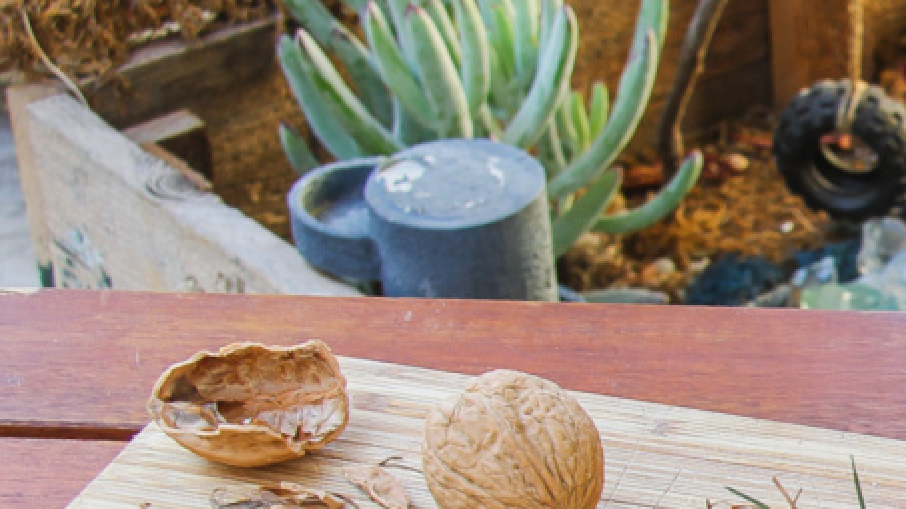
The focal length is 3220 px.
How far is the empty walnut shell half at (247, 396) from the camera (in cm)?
71.5
